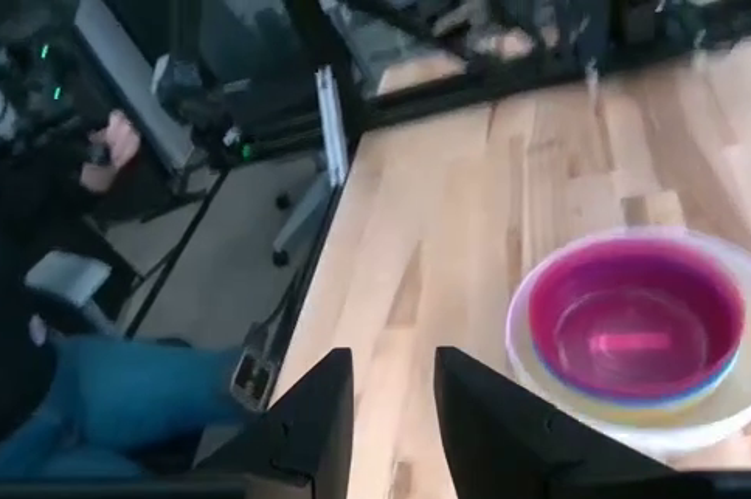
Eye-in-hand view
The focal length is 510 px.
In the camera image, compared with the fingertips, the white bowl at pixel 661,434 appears lower.
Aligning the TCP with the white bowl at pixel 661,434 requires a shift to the right.
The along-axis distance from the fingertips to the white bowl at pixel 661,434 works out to 0.127 m.
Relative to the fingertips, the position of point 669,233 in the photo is higher.
